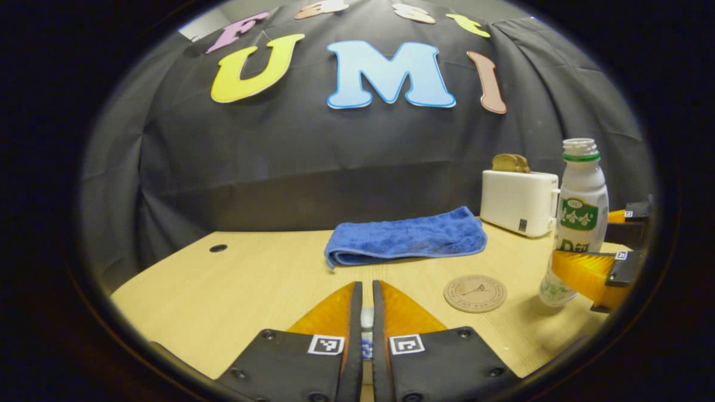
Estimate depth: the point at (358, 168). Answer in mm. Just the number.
564
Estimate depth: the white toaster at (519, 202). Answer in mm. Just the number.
364
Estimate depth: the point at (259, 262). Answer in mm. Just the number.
393
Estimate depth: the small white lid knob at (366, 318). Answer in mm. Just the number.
93
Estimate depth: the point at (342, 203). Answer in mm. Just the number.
591
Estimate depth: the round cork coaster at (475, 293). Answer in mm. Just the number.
209
